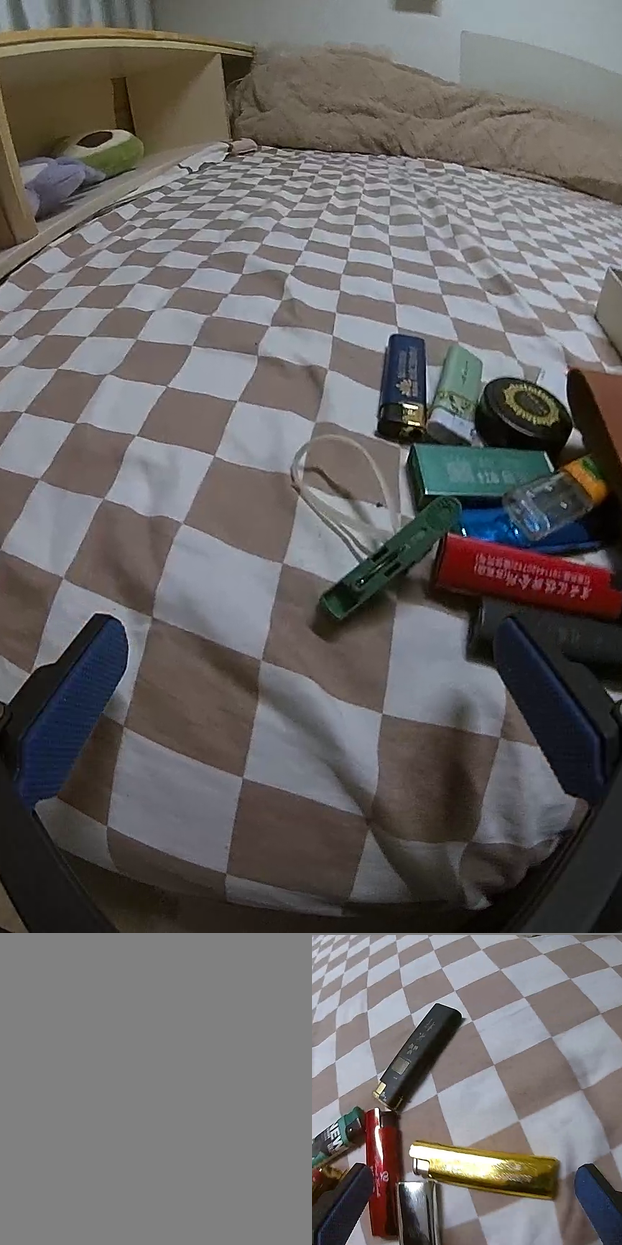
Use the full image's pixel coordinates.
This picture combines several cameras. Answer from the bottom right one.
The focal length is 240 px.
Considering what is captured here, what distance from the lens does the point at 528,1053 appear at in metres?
0.138

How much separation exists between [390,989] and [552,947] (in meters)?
0.149

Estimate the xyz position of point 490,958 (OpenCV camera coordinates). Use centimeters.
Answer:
(1.9, -11.1, 18.1)

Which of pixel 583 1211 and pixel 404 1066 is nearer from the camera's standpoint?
pixel 583 1211

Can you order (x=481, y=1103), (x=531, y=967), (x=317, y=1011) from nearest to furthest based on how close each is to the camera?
(x=481, y=1103), (x=531, y=967), (x=317, y=1011)

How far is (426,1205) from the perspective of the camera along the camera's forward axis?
0.370ft

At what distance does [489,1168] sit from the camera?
11.2 cm

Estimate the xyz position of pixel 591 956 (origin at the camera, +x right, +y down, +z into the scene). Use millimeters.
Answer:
(99, -109, 154)

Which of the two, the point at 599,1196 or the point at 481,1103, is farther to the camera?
the point at 481,1103

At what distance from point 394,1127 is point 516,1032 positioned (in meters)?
0.097

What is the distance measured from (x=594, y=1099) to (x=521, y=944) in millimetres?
149

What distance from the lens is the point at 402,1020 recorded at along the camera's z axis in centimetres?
18.0

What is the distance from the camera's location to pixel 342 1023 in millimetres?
205

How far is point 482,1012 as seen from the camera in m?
0.160

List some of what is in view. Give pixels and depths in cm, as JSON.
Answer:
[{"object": "black lighter", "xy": [418, 1057], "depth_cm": 15.1}, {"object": "red lighter", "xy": [382, 1172], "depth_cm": 12.8}, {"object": "gold lighter", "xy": [484, 1174], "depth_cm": 11.2}, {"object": "chrome lighter", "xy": [420, 1242], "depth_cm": 10.4}]

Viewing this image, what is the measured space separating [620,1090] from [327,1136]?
7.54 inches

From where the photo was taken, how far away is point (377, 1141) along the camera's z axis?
0.137 metres

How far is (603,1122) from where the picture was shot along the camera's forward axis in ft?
0.359
